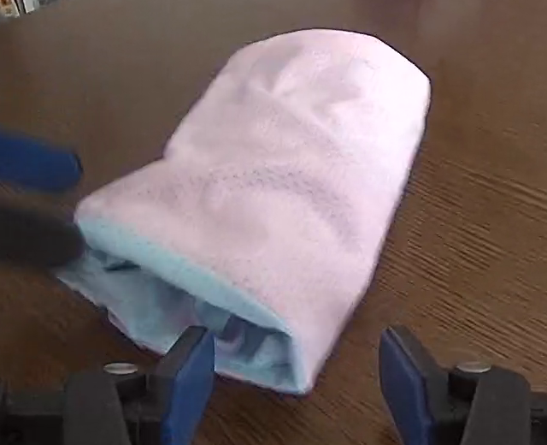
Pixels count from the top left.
**Question:** How far back from the lens is the surface at 147,143? [cm] Leave out the unit.
**Answer:** 31.6

**Question:** Measure the folded pink garment at pixel 291,172 to the surface at 147,143, straight line. [cm] Leave out the unit.
**Answer:** 14.0

**Question:** Check: the surface at 506,299 nearer than 8.1 centimeters to camera? True or false?
**Answer:** False

**Question:** Need depth of the folded pink garment at pixel 291,172 from the camera. [cm] Leave out the unit.
**Answer:** 19.7

**Question:** How much is the distance from the surface at 420,185 to the surface at 498,222? [cm] Leave out the unit.
**Answer:** 3.9

**Question:** Work out how far the surface at 506,299 is from the surface at 20,140. [cm] Leave out the unit.
**Answer:** 17.3

